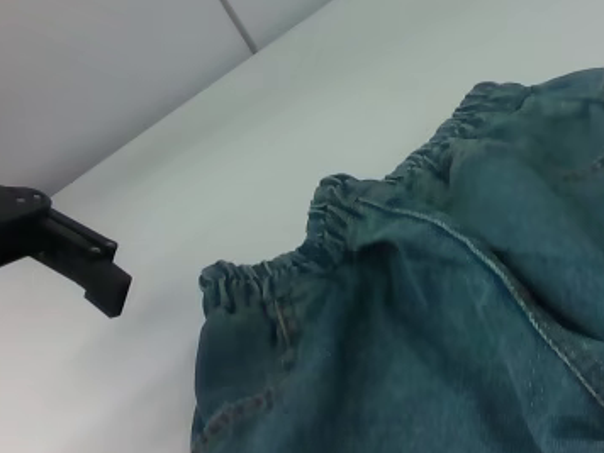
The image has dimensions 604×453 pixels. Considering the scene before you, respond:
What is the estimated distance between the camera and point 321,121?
0.724 m

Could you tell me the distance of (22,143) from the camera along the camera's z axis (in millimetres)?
876

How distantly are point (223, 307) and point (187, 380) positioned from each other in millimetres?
45

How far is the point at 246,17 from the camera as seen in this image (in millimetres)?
912

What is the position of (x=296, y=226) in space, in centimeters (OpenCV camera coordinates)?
(-0.4, 0.0, 61.9)

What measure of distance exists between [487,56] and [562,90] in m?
0.122

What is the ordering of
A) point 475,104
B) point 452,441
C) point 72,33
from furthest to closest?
point 72,33 → point 475,104 → point 452,441

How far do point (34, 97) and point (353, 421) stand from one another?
51.1 cm

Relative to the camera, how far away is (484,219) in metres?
0.497

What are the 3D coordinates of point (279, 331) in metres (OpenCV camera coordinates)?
(-0.012, 0.054, 0.535)

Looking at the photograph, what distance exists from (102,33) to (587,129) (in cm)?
47.8

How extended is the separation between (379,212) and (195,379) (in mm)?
129

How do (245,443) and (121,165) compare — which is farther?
(121,165)

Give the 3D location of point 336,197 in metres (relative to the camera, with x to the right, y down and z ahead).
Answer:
(0.019, -0.016, 0.575)

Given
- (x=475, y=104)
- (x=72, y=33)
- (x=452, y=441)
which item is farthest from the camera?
(x=72, y=33)

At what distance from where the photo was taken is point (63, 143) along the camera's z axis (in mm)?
891

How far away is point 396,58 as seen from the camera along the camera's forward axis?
29.31 inches

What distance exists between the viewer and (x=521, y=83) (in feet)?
2.005

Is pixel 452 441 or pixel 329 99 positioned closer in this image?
pixel 452 441

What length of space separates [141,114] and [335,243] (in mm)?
404

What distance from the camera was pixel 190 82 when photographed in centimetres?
91.5

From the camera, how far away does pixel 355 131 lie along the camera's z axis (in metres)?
0.680

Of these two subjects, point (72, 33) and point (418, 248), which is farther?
point (72, 33)
